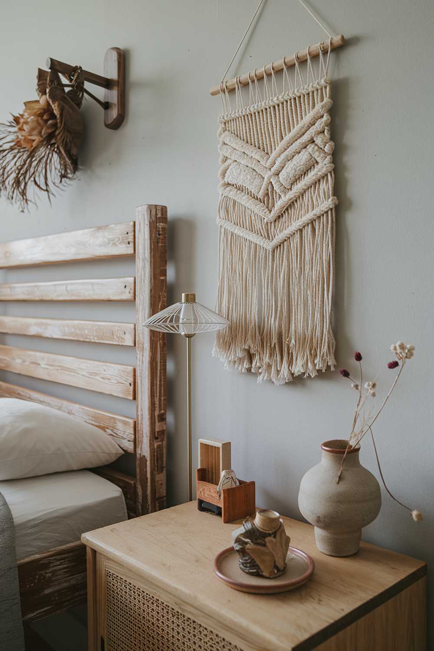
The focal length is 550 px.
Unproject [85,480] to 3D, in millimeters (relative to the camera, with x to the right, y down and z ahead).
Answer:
(-420, 495, 1771)

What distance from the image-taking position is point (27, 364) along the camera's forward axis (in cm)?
242

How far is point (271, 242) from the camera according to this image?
146 centimetres

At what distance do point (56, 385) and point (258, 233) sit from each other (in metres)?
1.29

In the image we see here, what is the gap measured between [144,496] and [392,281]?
3.37 ft

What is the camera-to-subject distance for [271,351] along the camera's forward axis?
4.83 ft

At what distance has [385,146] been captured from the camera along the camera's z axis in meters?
1.25

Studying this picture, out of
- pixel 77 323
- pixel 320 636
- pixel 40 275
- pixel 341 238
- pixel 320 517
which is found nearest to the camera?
pixel 320 636

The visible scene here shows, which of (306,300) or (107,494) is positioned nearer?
(306,300)

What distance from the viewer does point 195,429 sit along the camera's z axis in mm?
1745

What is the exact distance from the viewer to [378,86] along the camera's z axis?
1.26 m

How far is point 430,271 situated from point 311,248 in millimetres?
307

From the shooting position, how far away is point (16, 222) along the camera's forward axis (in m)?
2.70

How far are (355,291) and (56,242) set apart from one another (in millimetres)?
1321

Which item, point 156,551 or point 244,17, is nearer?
point 156,551

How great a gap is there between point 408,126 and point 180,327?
75 centimetres

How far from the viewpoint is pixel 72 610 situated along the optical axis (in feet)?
7.03

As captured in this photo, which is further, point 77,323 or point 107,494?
point 77,323

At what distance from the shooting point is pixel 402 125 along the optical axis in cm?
122

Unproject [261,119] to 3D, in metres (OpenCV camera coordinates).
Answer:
(0.12, -0.55, 1.49)

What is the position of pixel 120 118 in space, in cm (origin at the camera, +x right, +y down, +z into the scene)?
(-34, -74, 197)

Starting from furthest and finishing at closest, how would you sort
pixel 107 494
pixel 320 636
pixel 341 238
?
pixel 107 494, pixel 341 238, pixel 320 636

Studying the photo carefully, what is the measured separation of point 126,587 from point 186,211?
1.08 metres
